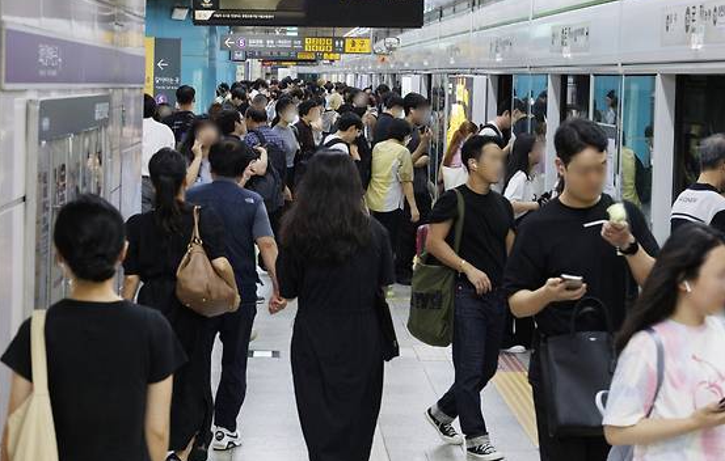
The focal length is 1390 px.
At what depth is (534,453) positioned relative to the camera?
7015 millimetres

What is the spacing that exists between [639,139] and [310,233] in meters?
3.79

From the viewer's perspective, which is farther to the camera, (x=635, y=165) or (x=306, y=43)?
(x=306, y=43)

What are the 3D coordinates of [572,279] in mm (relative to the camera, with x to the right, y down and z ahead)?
(645, 151, 4266)

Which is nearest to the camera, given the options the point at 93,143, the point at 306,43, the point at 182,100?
the point at 93,143

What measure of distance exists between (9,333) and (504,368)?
5.57 metres

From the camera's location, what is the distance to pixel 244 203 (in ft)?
21.1

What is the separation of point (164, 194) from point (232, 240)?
958mm

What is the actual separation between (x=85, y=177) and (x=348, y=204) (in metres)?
1.05

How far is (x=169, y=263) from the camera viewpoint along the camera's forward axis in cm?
563

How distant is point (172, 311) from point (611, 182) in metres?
4.07

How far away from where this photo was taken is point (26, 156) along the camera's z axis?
4193mm

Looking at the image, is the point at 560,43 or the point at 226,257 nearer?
the point at 226,257

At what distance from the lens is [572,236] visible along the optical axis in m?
4.50

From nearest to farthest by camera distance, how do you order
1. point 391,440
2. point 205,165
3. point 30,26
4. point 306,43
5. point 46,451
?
point 46,451
point 30,26
point 391,440
point 205,165
point 306,43

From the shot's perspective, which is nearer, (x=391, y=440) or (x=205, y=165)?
(x=391, y=440)

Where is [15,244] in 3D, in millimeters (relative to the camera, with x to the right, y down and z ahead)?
(-1024, 40, 4110)

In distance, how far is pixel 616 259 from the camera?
4513 mm

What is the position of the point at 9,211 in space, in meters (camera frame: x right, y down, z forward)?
(-1.02, -0.06, 4.03)

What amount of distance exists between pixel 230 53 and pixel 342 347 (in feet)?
127

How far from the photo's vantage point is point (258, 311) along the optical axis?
1125 cm

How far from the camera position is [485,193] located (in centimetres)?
662

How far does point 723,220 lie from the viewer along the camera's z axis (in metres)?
6.33
